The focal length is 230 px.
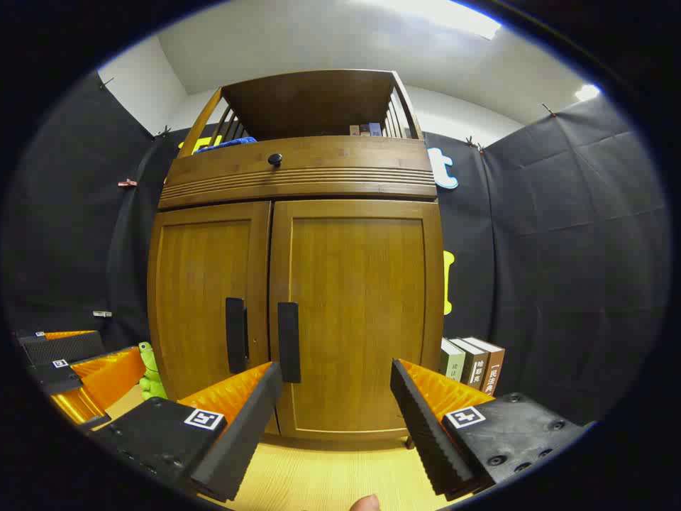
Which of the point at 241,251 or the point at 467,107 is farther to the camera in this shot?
the point at 467,107

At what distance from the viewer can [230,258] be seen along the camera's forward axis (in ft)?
1.156

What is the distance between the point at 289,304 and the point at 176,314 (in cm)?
24.1

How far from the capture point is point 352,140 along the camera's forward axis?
0.394 metres

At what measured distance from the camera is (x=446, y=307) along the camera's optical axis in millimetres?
958

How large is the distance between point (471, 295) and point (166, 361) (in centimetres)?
119.6

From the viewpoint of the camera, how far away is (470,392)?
83 mm

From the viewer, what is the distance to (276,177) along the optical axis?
0.374m

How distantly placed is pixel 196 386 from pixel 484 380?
62.7cm

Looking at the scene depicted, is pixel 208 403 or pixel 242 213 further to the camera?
pixel 242 213

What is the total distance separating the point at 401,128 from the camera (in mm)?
544

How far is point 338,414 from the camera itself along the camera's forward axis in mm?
304

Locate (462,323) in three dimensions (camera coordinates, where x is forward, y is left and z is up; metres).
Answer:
(0.950, -0.594, -0.368)

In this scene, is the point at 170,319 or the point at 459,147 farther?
the point at 459,147

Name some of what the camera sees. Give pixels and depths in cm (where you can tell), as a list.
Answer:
- pale wood-grain tabletop (318, 475)
- honey-brown wooden double-door shoe cabinet (297, 284): 34.0 cm

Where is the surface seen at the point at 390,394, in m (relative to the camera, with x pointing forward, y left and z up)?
(0.307, -0.085, -0.260)

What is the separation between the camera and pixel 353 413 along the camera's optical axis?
0.304 metres

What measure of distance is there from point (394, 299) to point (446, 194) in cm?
95.5
